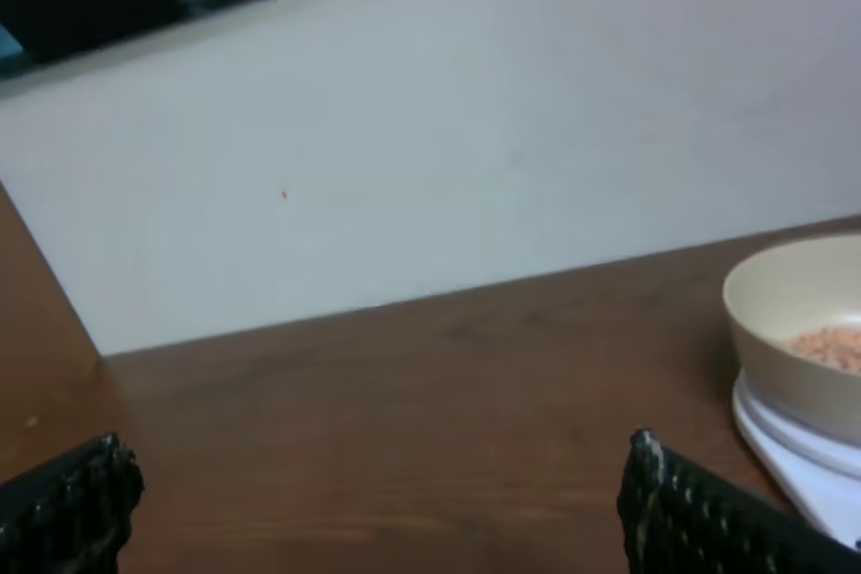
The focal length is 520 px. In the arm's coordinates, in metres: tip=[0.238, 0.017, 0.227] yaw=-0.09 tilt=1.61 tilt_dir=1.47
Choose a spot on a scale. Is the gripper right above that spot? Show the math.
Scale: pixel (831, 472)
Spot straight below the gripper: below the image
Gap right in the image ≈ 0.211 m
Gap up in the image ≈ 0.152 m
Image right, in the arm's axes = (cos(yaw), sin(yaw)) = (cos(-0.09), sin(-0.09)) = (0.996, -0.090)
Image up, in the arm's axes = (-sin(yaw), cos(yaw)) = (0.090, 0.996)
Move = gap right * image right + gap up * image up = 0.211 * (0.996, -0.090) + 0.152 * (0.090, 0.996) = (0.224, 0.132) m
Goal = tip + move = (0.238, 0.017) + (0.224, 0.132) = (0.462, 0.149) m
Length of the move = sqrt(0.224^2 + 0.132^2) = 0.260 m
Lined up (within 0.02 m)? 0.260 >= 0.02, so no
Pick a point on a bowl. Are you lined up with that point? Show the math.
Bowl: pixel (810, 286)
Spot straight below the gripper: below the image
Gap right in the image ≈ 0.276 m
Gap up in the image ≈ 0.262 m
Image right, in the arm's axes = (cos(yaw), sin(yaw)) = (cos(-0.09), sin(-0.09)) = (0.996, -0.090)
Image up, in the arm's axes = (-sin(yaw), cos(yaw)) = (0.090, 0.996)
Move = gap right * image right + gap up * image up = 0.276 * (0.996, -0.090) + 0.262 * (0.090, 0.996) = (0.298, 0.236) m
Goal = tip + move = (0.238, 0.017) + (0.298, 0.236) = (0.536, 0.253) m
Length of the move = sqrt(0.298^2 + 0.236^2) = 0.380 m
Lined up (within 0.02 m)? 0.380 >= 0.02, so no
